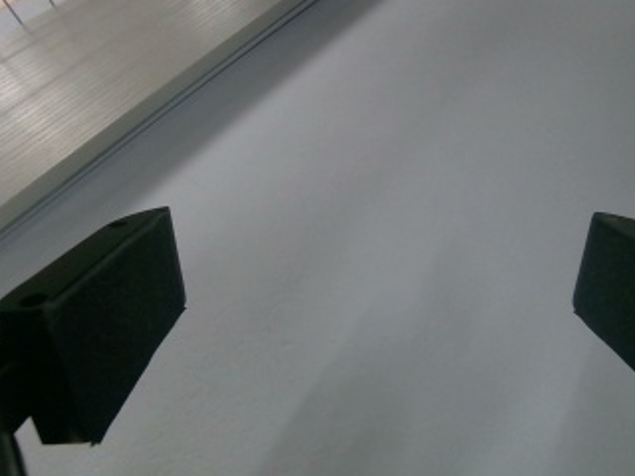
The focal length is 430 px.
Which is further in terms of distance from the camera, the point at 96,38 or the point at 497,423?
the point at 96,38

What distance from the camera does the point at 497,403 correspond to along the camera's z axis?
0.443ft

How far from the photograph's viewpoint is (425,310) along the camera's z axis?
15.7cm

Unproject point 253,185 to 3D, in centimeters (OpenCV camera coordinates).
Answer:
(-3.0, -2.5, 20.7)

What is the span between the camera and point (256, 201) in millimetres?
201

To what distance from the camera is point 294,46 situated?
26.9 cm

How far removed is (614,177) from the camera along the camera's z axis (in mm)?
178

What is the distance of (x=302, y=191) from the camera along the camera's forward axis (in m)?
0.200

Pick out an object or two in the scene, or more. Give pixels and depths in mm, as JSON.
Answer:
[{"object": "bare mat", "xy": [405, 199], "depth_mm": 188}]

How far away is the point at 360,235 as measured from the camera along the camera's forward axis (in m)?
0.181

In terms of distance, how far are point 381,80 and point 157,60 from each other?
129 mm

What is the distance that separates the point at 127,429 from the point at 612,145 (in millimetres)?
230

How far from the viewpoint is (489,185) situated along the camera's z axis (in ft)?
0.610

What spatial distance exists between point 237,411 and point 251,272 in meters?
0.055

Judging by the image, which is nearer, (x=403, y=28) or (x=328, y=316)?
(x=328, y=316)

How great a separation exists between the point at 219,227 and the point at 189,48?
0.126 meters

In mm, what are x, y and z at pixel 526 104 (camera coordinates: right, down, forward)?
(107, -68, 211)

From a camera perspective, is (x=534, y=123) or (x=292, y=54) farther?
(x=292, y=54)
